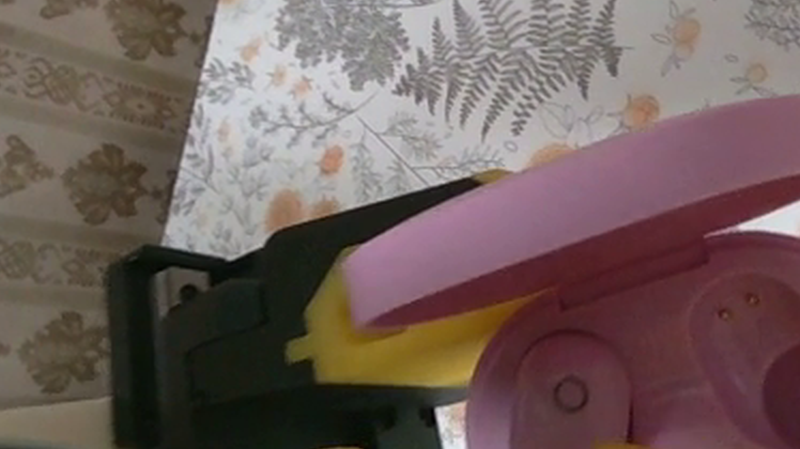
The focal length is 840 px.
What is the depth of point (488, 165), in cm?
46.1
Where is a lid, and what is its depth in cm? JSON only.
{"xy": [636, 197], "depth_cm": 7.7}
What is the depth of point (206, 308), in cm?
13.5
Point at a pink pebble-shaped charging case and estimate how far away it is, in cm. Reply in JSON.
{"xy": [691, 338], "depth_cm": 10.6}
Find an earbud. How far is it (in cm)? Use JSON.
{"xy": [574, 392], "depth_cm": 10.8}
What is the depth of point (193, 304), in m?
0.137
